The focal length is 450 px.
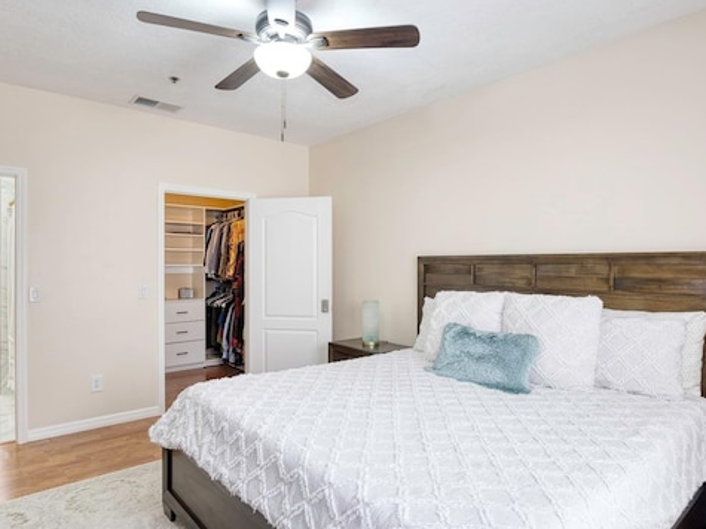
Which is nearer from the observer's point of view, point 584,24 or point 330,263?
point 584,24

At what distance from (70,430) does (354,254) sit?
2789 mm

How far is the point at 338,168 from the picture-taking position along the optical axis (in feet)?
14.9

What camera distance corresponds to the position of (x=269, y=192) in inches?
180

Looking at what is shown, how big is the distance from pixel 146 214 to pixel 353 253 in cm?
189

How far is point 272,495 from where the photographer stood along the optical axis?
146cm

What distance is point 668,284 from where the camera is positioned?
238 cm

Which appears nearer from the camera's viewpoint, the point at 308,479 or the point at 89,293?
the point at 308,479

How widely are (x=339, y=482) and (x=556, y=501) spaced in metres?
0.58

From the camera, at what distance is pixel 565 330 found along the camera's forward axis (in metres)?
2.38

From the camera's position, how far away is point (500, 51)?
2742 millimetres

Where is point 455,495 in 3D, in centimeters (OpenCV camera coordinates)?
(27, 62, 118)

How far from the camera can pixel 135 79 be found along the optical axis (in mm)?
3094

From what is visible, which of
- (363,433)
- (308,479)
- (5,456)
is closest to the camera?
(308,479)

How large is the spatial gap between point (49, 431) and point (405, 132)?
367 centimetres

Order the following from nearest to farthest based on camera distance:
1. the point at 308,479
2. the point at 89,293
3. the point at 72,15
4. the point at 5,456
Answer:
the point at 308,479 → the point at 72,15 → the point at 5,456 → the point at 89,293

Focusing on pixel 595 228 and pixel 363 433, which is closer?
pixel 363 433

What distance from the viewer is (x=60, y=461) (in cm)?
290

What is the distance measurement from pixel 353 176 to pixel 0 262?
370 centimetres

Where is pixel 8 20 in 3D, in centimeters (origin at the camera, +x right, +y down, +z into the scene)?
(-181, -128, 234)

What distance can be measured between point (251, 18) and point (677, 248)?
252 cm

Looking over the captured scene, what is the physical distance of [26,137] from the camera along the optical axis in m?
3.23

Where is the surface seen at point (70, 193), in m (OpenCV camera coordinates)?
(-2.19, -0.54, 3.42)
